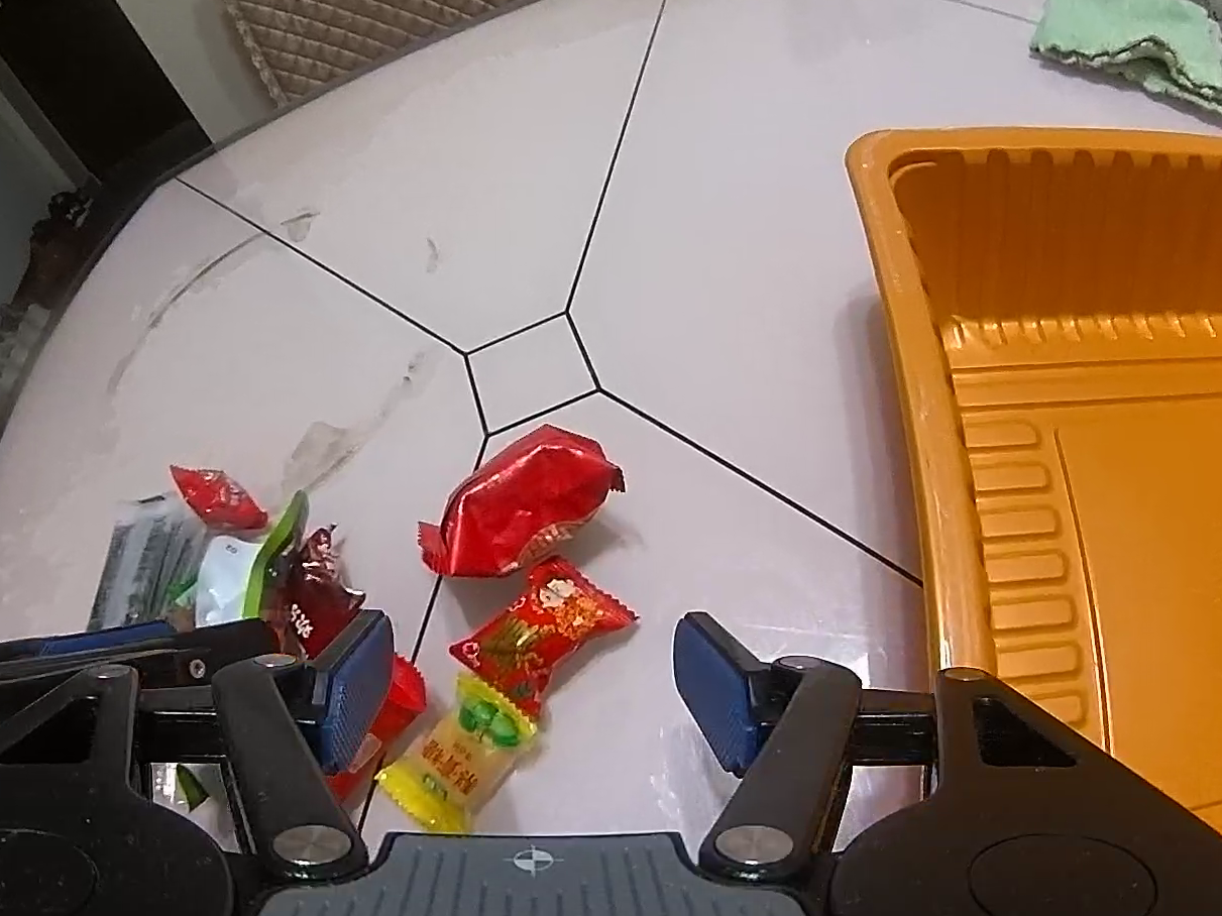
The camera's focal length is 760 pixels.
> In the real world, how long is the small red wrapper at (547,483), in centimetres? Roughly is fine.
6 cm.
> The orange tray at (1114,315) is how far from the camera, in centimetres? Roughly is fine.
21 cm.
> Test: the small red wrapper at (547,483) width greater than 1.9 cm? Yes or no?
Yes.
